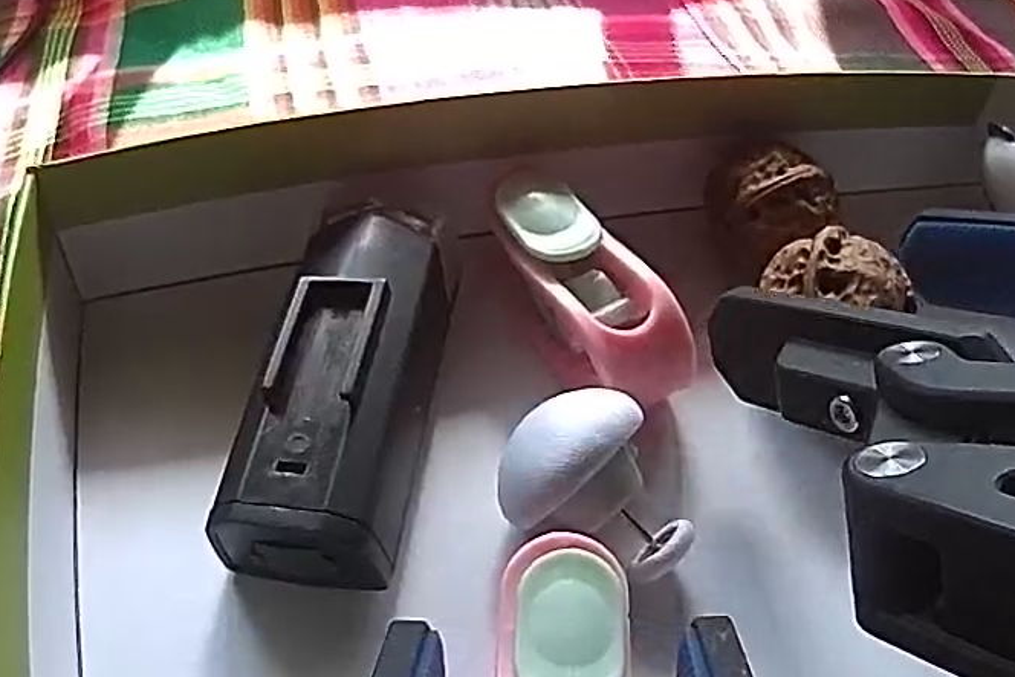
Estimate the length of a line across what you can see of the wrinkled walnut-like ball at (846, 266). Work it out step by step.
Real size ≈ 2.4 cm
Edges: (775, 254), (908, 277)
Size in pixels = √((908 − 775)² + (277 − 254)²) = 135 px
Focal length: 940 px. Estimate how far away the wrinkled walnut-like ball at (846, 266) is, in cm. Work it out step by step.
Depth = focal length × real size / size in pixels = 940 × 2.4 / 135 = 16.7 cm
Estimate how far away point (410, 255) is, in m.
0.155
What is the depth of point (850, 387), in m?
0.118
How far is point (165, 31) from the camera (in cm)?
23.2
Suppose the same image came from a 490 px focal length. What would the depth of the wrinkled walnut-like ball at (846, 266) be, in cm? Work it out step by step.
Depth = focal length × real size / size in pixels = 490 × 2.4 / 135 = 8.7 cm
